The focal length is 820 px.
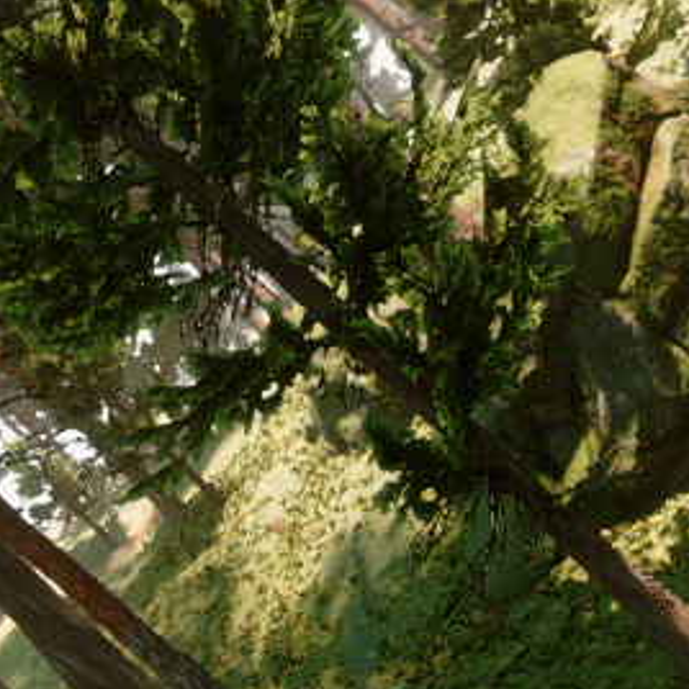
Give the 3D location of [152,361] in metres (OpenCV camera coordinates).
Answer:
(-14.71, 1.34, 61.04)

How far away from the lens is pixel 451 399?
11.5 m

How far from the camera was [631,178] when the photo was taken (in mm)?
17608

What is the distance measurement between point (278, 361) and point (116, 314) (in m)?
2.58

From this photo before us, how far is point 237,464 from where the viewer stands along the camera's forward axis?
123 feet

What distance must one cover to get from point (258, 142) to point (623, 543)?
10820 mm

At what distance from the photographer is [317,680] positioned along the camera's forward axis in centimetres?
2182

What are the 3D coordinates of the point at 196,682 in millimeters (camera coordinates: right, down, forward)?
(-2590, 5959, 13666)

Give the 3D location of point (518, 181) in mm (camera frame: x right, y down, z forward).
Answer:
(2396, -2340, 13706)

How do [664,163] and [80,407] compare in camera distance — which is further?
[80,407]

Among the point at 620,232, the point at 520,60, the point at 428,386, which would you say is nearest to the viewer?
the point at 428,386

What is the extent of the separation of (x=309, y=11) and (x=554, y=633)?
1270cm

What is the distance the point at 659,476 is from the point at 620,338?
2.77 meters

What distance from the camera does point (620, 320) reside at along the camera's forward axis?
679 inches

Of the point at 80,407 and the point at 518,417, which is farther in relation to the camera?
the point at 80,407

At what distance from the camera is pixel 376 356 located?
13170 mm

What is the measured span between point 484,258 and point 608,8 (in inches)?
766

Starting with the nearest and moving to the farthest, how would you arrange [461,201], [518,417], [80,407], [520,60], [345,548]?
[518,417]
[520,60]
[345,548]
[461,201]
[80,407]

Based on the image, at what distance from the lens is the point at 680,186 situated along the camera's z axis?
56.8 feet

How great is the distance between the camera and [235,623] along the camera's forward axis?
27.6 m

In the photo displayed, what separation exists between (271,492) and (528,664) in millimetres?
16305

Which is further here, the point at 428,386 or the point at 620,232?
the point at 620,232

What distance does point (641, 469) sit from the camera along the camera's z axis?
17137 mm
